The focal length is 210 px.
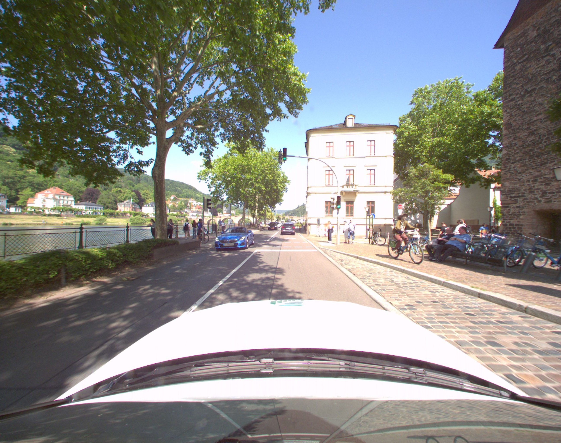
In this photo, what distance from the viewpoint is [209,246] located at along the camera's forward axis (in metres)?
14.1

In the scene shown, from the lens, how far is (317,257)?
912cm

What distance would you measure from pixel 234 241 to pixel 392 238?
8.00 m

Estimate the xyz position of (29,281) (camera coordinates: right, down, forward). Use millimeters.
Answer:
(-5374, 1277, 4418)

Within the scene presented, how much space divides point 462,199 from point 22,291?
193 ft

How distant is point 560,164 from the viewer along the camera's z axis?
4.84 m

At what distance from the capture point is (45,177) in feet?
28.5

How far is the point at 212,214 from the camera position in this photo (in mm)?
25296

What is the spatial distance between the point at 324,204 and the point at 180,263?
2242 cm

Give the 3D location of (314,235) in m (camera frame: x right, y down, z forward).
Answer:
(3.93, 1.95, 27.76)

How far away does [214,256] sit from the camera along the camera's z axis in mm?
10000

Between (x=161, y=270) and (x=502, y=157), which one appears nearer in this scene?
(x=161, y=270)

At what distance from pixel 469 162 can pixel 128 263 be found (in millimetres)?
41444

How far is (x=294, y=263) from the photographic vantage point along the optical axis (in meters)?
7.78

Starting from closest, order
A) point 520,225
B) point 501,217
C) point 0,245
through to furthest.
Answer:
point 0,245 → point 520,225 → point 501,217

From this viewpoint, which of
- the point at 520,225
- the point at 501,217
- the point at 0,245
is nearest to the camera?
the point at 0,245

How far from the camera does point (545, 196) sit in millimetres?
12173

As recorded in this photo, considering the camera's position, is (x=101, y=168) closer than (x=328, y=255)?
No

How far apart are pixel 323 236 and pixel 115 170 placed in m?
19.1

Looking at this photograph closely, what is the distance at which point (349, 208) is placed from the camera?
1097 inches

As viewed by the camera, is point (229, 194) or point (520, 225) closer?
point (520, 225)

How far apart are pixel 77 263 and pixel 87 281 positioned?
0.60 m

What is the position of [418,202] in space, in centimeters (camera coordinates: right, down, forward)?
(765, -102, 1196)
